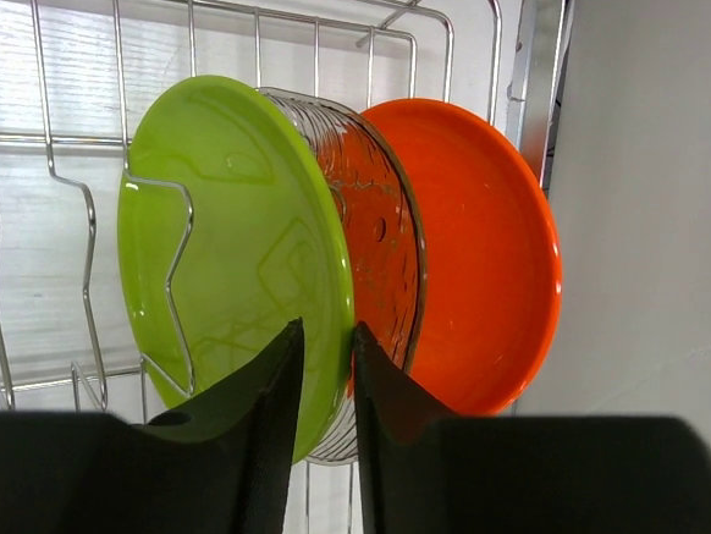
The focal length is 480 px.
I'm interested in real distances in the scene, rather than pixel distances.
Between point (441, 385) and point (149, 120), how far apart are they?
0.539 ft

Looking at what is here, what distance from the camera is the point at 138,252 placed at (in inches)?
8.63

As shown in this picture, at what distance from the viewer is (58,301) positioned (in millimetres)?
231

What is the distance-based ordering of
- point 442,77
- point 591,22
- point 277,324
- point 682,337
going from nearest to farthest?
point 277,324 < point 442,77 < point 682,337 < point 591,22

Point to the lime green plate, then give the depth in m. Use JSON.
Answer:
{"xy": [238, 249], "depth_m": 0.174}

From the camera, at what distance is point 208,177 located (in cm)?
17.7

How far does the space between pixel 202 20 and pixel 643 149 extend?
1.018 feet

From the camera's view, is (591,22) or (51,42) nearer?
(51,42)

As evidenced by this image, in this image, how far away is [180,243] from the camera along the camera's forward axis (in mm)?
192

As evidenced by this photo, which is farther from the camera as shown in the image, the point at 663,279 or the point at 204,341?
the point at 663,279

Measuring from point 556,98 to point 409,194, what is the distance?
0.326 m

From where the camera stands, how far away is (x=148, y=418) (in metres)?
0.264

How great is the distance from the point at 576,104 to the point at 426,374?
303 mm

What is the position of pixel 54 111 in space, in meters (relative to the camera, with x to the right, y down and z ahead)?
(-0.137, -0.070, 0.214)

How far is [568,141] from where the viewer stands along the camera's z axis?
410 millimetres

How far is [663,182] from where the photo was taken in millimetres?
338

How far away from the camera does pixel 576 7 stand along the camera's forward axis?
1.304 feet

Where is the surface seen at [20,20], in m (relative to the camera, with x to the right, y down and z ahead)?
(-0.143, -0.105, 0.202)
